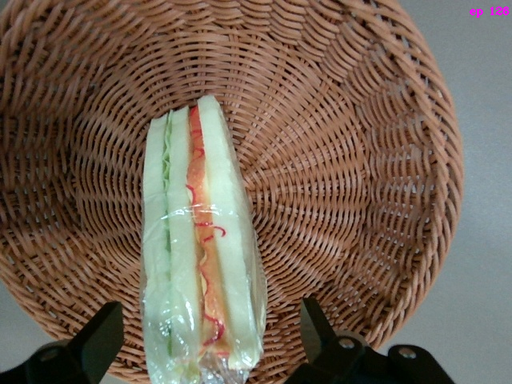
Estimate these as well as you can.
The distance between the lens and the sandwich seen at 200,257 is 143 mm.
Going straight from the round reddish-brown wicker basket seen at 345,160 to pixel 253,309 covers 125 mm.
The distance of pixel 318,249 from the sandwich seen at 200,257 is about 117 mm.
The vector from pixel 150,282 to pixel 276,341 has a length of 140 mm.
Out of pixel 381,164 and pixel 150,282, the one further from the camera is pixel 381,164.
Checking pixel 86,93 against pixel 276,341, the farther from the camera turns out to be pixel 276,341.
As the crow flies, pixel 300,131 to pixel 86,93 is 144 mm.
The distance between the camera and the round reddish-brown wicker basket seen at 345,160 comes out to 216 mm.
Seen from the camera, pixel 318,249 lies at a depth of 235 mm.
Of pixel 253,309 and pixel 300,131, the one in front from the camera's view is pixel 253,309.
